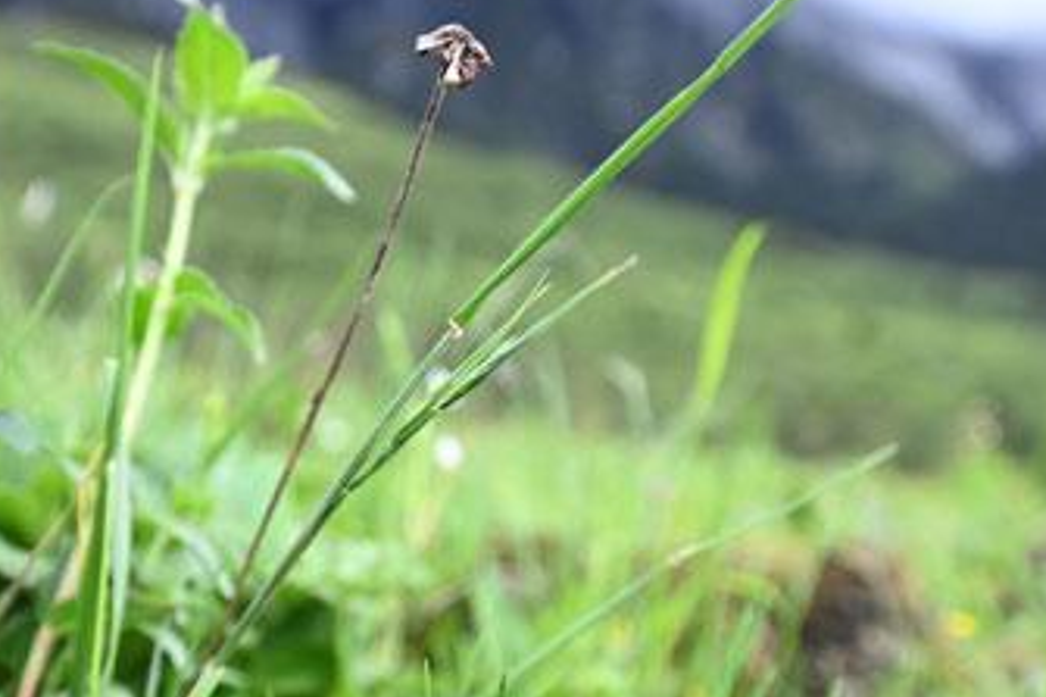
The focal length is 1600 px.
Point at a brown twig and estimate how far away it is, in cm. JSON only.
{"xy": [341, 348], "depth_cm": 30.6}
